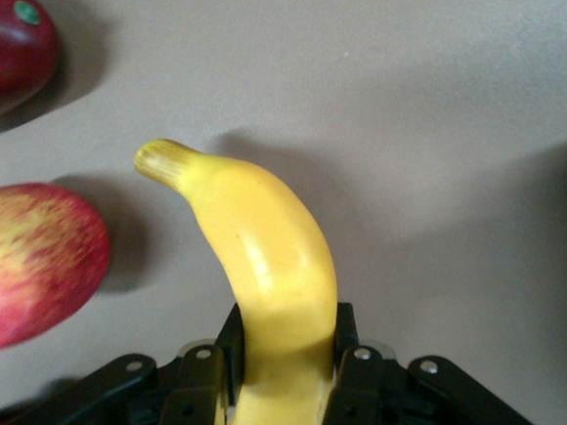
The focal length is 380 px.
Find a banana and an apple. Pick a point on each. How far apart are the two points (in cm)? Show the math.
Banana: pixel (268, 243), depth ≈ 13.4 cm
Apple: pixel (55, 243), depth ≈ 16.2 cm
Offset across the image ≈ 9.6 cm
Depth offset = 16.2 - 13.4 = 2.8 cm
Distance = √(offset across the image² + depth offset²) = √(9.6² + 2.8²) = 10.0 cm
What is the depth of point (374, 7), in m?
0.17
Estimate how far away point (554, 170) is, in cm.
17.4
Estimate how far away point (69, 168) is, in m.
0.20
